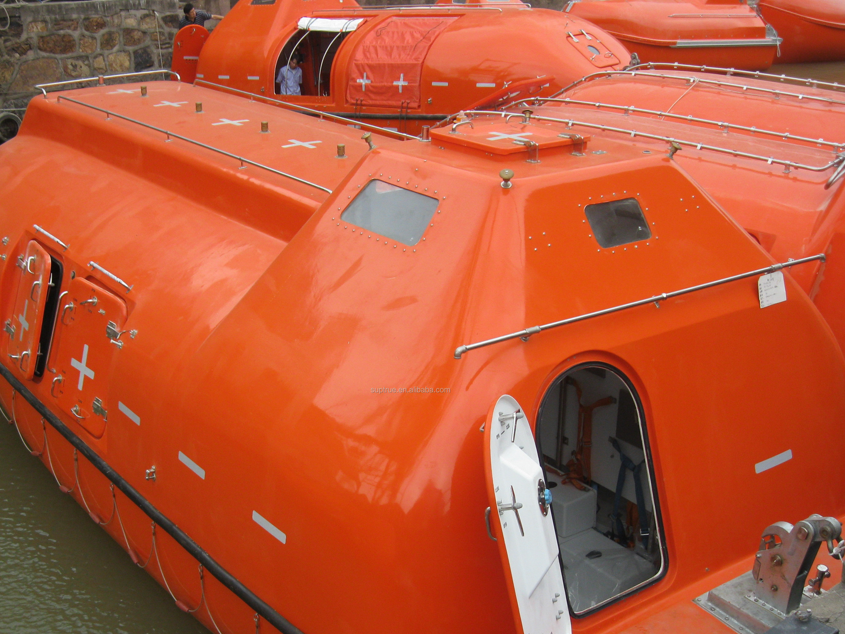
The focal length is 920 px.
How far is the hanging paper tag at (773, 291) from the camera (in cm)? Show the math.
Edge pixels: (772, 272), (772, 305)
True span ≈ 12.0 cm
Apparent span = 305 - 272 = 33 px
Distance from the camera = focal length × true span / apparent span = 920 × 12.0 / 33 = 334.5 cm
